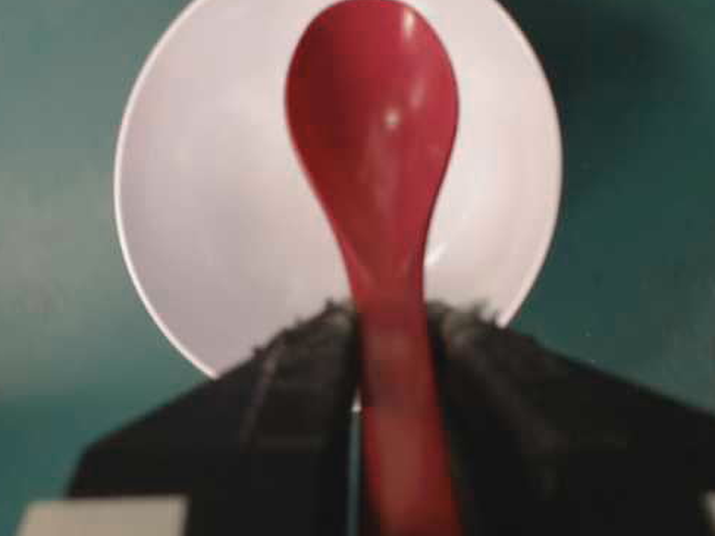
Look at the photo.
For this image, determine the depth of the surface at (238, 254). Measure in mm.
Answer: 340 millimeters.
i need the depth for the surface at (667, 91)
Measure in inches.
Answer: 12.8 inches.
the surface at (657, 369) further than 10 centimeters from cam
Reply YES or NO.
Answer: YES.
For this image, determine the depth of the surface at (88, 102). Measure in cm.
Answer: 40.6 centimeters.
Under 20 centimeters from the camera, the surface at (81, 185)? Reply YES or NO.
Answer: NO.
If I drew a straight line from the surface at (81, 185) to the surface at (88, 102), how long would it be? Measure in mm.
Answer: 36 millimeters.
